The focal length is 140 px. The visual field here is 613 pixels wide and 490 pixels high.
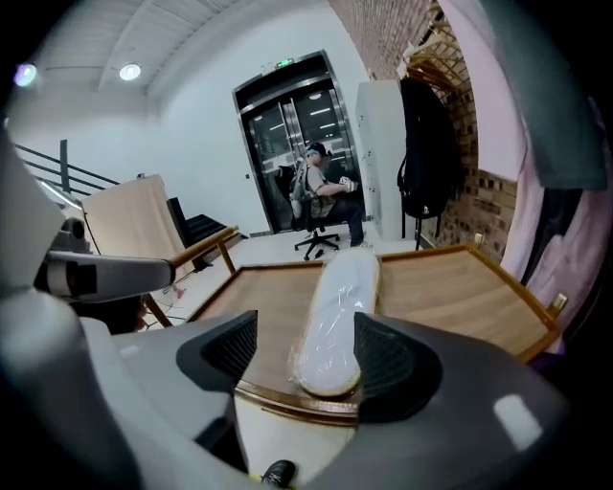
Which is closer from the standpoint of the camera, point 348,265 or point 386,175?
point 348,265

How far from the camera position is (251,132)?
7.981 feet

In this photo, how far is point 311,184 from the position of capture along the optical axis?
1402 millimetres

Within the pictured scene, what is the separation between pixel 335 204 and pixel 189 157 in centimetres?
371.1

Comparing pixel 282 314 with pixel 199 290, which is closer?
pixel 282 314

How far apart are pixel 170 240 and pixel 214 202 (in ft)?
5.013

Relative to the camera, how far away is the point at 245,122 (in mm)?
2301

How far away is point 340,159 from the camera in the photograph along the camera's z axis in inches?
91.32

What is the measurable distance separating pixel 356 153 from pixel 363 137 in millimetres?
480

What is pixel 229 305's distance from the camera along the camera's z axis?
0.950 ft

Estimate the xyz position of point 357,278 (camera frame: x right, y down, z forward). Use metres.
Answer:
(0.091, 0.060, 0.233)

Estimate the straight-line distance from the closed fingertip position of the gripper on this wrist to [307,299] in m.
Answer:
0.169

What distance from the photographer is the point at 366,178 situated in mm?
2036

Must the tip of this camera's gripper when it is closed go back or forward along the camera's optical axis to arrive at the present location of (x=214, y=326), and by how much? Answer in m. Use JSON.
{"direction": "back", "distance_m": 0.047}

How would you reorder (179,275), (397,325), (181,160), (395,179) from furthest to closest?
(181,160), (179,275), (395,179), (397,325)

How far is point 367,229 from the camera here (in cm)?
213.1

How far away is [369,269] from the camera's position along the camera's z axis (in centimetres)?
24.9

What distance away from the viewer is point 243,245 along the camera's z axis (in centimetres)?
303.4

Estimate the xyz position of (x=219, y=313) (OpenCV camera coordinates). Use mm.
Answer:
(-182, 154, 269)

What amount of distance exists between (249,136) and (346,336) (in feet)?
11.195

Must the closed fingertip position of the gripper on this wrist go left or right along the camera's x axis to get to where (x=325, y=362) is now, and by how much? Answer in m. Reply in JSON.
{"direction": "right", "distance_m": 0.032}

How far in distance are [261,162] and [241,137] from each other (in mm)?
656

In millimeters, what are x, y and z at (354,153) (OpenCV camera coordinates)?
(846, -1483, 2121)

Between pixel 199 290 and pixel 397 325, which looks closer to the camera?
pixel 397 325

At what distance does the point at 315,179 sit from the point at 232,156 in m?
2.304

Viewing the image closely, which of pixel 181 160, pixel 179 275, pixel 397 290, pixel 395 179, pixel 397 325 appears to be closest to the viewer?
pixel 397 325

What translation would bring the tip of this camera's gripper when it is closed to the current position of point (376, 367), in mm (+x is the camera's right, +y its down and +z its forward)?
(47, 16, -47)
